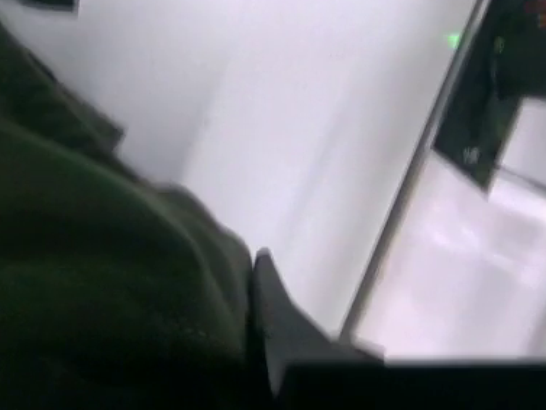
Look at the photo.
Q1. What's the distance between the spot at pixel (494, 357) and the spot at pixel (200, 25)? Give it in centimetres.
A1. 58.6

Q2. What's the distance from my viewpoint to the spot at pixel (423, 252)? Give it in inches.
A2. 19.1

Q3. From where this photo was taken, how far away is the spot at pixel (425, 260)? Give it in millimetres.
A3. 491

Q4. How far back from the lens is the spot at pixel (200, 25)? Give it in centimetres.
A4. 27.3

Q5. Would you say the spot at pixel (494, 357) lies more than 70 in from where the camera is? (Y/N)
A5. N

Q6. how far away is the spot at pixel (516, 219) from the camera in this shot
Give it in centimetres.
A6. 61.3

